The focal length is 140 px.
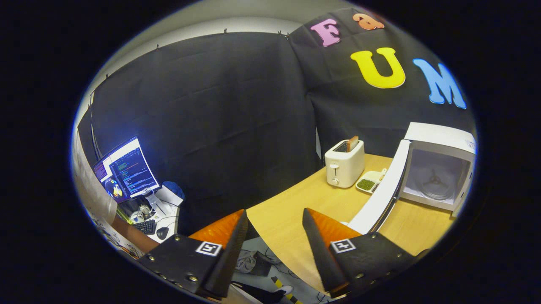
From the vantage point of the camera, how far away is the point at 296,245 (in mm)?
324

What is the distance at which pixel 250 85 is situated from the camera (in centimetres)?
75.5

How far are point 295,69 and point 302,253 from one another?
122.4 cm

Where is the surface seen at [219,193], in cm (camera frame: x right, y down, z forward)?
(-35.2, 26.4, 81.7)

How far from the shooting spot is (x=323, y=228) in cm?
9.5

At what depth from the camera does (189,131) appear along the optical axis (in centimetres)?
66.8

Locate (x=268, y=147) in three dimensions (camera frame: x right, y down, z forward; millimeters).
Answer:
(-40, -74, 899)

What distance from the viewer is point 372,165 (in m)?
0.62

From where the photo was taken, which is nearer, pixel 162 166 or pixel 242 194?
pixel 162 166

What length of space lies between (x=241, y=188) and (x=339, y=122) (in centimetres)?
87.0

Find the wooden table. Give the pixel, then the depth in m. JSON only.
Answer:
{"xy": [334, 207], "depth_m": 0.439}

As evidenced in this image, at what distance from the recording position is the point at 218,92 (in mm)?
686

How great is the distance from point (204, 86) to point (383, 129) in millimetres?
1098

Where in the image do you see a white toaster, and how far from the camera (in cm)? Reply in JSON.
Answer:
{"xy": [344, 164], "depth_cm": 47.7}

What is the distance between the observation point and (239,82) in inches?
28.37

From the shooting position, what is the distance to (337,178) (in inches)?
20.67

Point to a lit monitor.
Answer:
(126,171)

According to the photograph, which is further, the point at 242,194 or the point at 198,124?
the point at 242,194

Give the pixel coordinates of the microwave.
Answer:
(437, 173)

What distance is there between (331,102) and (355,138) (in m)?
0.49

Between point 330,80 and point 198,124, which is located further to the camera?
point 330,80
